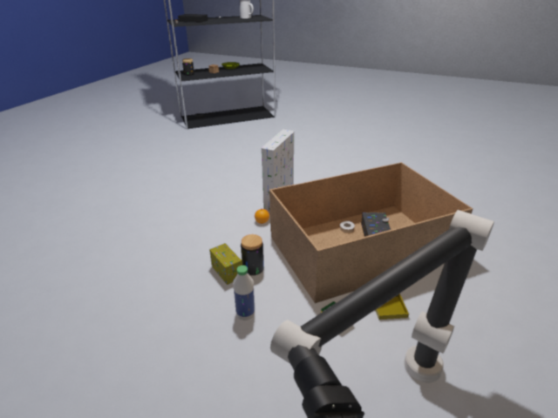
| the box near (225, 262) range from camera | 1.35 m |
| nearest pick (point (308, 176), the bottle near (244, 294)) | the bottle near (244, 294) |
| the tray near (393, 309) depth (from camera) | 1.27 m |
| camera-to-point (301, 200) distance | 1.57 m |
